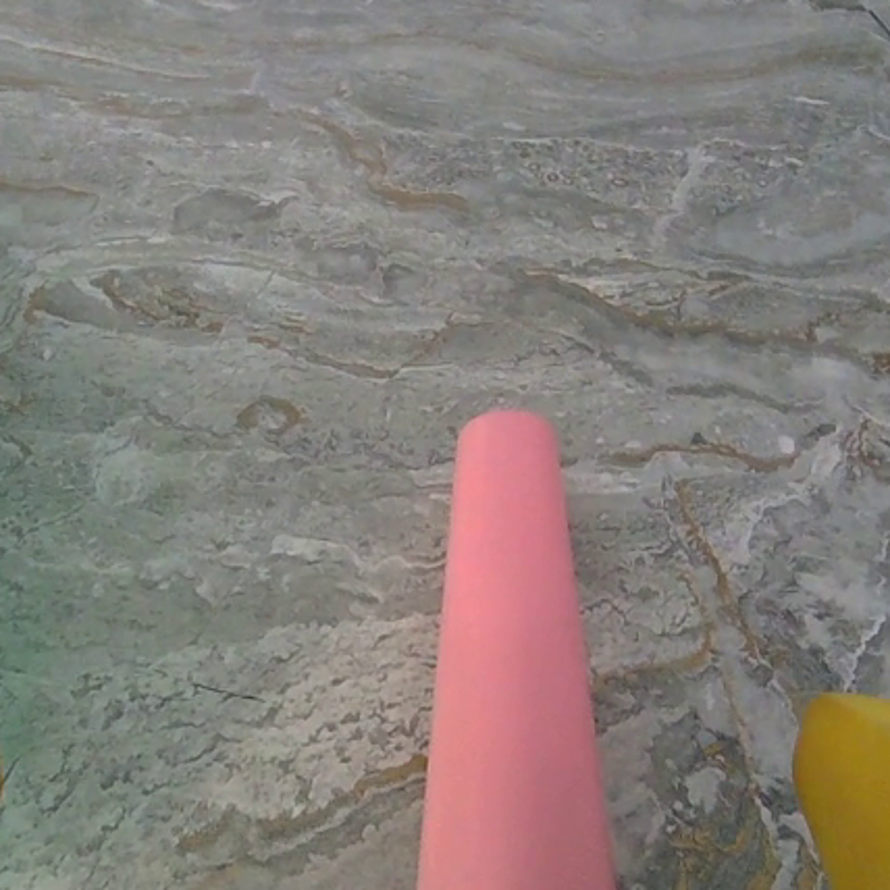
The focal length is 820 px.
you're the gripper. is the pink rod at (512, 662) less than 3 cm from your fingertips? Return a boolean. false
